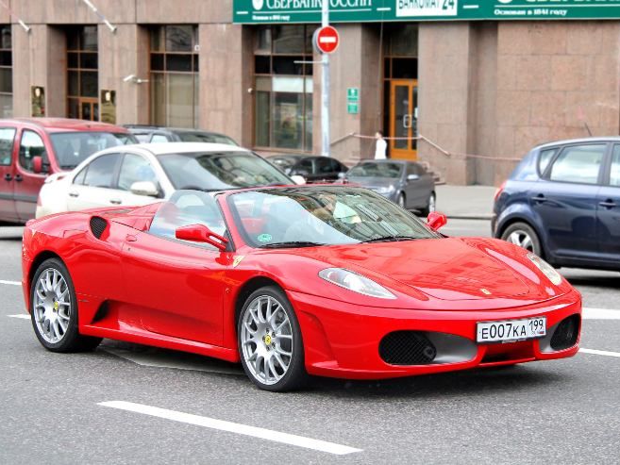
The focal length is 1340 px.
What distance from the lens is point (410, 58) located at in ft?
127

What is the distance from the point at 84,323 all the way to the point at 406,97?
30.2m

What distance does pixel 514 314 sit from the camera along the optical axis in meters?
7.62

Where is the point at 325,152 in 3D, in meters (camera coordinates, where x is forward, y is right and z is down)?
(32.63, 0.37, -1.96)

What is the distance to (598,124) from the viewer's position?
34133 mm

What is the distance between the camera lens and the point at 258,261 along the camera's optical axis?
317 inches

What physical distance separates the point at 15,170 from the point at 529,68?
18.8m

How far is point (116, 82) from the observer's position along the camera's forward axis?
4512cm

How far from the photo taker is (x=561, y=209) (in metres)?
13.8

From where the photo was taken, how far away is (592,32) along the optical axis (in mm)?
33945

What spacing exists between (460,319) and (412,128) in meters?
31.7

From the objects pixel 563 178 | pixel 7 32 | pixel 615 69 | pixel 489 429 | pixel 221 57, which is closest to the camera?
pixel 489 429

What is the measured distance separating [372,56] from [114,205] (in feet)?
80.3

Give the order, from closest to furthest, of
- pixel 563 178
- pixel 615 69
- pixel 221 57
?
pixel 563 178, pixel 615 69, pixel 221 57

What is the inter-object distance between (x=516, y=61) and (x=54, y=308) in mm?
27097

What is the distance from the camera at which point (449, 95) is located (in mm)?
36771

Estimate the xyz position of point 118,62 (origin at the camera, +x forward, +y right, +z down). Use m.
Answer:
(44.97, -6.45, -5.72)

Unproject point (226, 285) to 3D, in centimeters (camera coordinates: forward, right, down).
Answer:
(821, -52, 32)

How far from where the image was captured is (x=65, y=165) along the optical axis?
1912 centimetres

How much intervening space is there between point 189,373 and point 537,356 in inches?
90.1

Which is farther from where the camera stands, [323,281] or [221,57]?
[221,57]

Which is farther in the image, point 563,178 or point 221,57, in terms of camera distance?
point 221,57

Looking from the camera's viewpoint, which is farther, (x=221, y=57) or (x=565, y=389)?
(x=221, y=57)
